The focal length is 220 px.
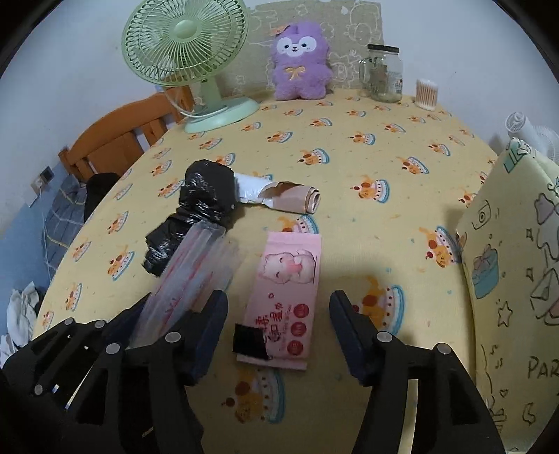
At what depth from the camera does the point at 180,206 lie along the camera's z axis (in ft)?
0.524

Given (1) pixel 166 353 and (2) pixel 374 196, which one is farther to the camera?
(2) pixel 374 196

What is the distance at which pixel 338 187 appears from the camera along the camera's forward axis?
0.629ft

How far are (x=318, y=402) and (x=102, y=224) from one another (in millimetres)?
330

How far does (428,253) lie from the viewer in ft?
0.434

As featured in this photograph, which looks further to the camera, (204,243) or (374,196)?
(374,196)

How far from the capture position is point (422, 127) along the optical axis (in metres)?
0.265

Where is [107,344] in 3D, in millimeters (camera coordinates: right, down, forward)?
(-93, 57, 80)

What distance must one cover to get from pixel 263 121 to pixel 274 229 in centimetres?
26.4

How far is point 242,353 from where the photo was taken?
11.4 centimetres

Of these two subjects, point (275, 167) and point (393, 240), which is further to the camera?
point (275, 167)

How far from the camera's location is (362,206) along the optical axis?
172 millimetres

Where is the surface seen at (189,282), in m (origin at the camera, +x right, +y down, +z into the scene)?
(-0.053, 0.025, 0.120)

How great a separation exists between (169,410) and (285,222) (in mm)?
152

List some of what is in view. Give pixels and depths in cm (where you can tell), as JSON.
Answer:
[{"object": "pink tissue pack", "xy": [285, 300], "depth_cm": 13.2}, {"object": "yellow patterned storage box", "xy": [514, 279]}, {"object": "black bag roll", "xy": [196, 213], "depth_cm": 15.5}]

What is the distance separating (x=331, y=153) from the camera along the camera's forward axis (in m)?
0.232

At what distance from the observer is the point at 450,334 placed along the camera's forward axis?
0.093 m

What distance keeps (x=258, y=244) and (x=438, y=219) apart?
0.156 meters
